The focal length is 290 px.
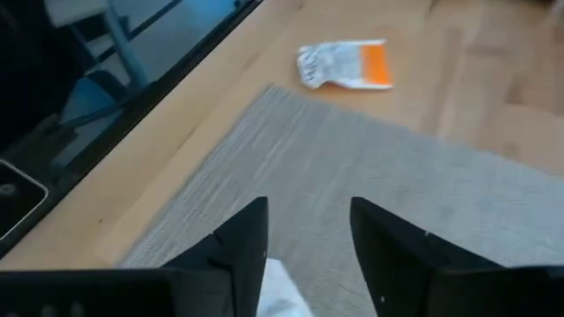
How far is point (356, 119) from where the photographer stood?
23.1cm

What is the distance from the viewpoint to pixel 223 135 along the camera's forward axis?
0.758 feet

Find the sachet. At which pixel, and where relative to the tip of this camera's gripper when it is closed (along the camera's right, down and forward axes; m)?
(284, 295), offset (-0.013, 0.056, 0.047)

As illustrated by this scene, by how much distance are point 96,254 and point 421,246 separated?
7.70 inches

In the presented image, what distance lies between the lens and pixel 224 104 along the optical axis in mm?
252

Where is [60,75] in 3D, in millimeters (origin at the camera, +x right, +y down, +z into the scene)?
(-229, -85, 284)

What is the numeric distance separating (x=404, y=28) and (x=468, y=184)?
18.9 cm

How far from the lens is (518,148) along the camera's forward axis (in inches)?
8.07

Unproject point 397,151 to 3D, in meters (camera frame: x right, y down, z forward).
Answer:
(0.080, -0.006, 0.210)

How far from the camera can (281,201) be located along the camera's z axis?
0.634 ft

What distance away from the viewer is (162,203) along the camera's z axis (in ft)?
0.65

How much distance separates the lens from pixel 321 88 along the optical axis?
0.836 ft

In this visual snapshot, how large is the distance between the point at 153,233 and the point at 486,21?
37.1 centimetres

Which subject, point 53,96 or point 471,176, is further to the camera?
point 53,96

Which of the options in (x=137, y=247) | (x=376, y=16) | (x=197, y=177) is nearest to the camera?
(x=137, y=247)

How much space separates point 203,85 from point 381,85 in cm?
16.2

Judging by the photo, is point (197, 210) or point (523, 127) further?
point (523, 127)

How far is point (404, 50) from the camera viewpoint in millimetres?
278
